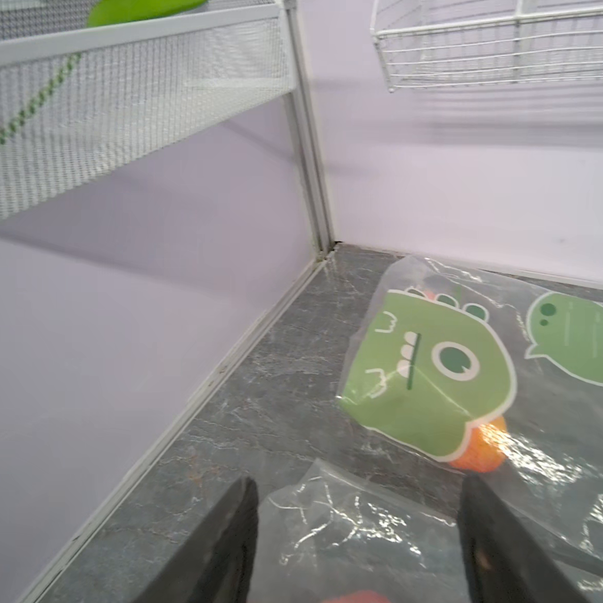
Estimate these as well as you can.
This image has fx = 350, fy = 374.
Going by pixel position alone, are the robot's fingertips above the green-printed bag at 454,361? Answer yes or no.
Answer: no
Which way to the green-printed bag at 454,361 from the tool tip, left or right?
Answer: right
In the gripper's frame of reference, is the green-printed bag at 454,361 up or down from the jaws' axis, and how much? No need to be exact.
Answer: down: 11 centimeters
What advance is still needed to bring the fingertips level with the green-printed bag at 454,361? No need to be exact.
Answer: about 21 centimeters
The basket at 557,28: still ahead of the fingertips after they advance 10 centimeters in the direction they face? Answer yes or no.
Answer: yes
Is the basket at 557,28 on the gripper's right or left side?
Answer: right
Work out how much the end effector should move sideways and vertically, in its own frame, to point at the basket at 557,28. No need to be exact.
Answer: right: 16 centimeters, then up: 14 centimeters
